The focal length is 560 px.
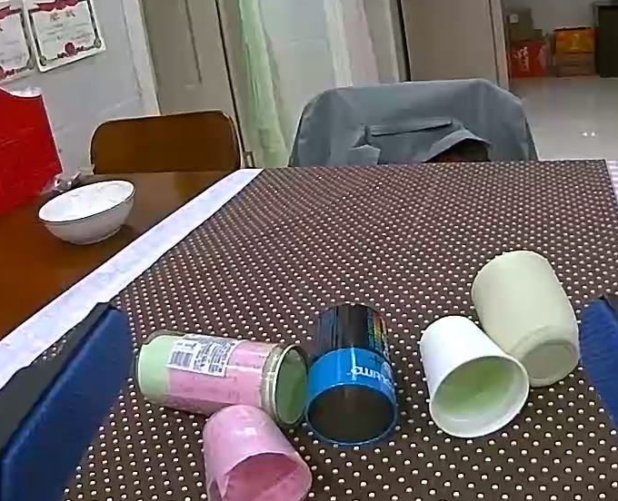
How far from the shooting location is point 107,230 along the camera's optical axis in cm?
84.1

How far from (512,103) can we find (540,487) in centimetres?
88.2

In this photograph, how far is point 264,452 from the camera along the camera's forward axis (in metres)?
0.339

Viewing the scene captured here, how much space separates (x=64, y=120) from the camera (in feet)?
4.776

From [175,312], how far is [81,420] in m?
0.539

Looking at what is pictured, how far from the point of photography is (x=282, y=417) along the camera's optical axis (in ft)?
1.355

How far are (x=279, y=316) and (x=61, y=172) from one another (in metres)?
0.819

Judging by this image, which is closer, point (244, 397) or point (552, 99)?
point (244, 397)

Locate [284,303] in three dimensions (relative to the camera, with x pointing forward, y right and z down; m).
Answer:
(0.612, -0.026, 0.058)

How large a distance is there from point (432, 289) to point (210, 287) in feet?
0.853

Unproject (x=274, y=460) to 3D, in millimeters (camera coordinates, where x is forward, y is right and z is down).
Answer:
(347, -23, 137)

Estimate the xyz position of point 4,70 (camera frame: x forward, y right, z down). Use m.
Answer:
(1.228, -0.784, -0.419)

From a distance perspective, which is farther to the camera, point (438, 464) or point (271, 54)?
point (271, 54)

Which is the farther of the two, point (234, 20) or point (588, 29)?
point (588, 29)

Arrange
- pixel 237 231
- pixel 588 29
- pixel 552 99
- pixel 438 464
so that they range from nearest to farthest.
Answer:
pixel 438 464 < pixel 237 231 < pixel 552 99 < pixel 588 29

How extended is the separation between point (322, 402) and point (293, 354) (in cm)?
5.5

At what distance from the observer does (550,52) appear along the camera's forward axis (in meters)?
4.289

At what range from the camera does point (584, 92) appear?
3.767 metres

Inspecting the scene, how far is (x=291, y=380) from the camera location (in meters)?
0.427

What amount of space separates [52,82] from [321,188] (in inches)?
37.27

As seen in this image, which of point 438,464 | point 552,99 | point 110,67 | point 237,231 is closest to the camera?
point 438,464

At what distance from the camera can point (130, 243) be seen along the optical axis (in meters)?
0.805

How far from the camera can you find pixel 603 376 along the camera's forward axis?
99mm
